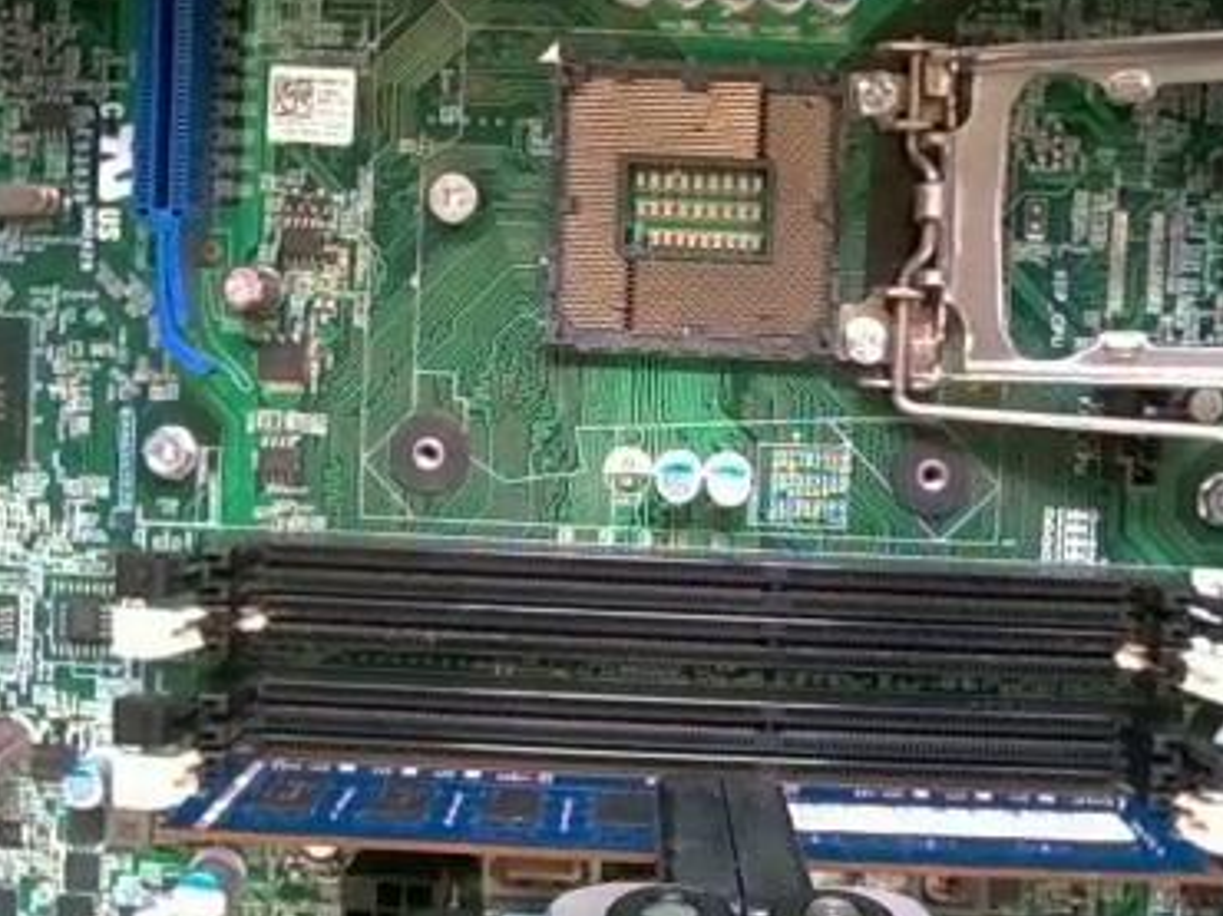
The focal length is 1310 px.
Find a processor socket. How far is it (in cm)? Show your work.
Pixel: (695, 203)
Edges: (691, 352), (702, 71)
Size in pixels = √((702 − 691)² + (352 − 71)²) = 281 px
Physical size ≈ 4.1 cm
Depth = focal length × physical size / size in pixels = 1310 × 4.1 / 281 = 19.1 cm
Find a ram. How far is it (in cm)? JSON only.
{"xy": [467, 808], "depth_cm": 18.0}
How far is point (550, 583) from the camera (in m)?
0.192
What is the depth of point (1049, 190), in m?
0.193
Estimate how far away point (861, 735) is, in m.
0.191
